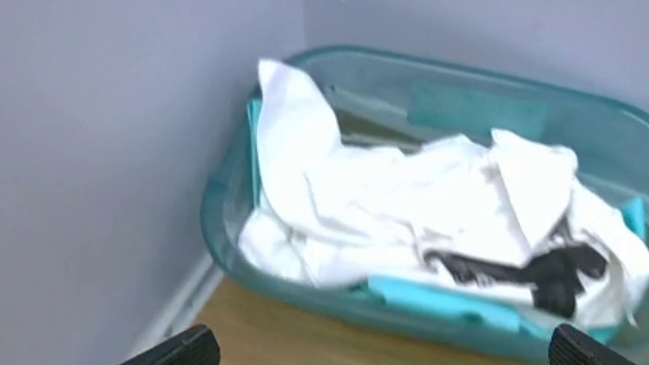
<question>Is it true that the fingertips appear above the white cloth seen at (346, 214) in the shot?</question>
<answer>no</answer>
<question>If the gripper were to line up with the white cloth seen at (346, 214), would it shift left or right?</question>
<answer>left</answer>
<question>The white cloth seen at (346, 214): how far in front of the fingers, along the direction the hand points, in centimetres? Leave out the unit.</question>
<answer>23.5</answer>
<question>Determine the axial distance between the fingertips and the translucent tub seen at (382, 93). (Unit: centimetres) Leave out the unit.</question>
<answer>38.8</answer>
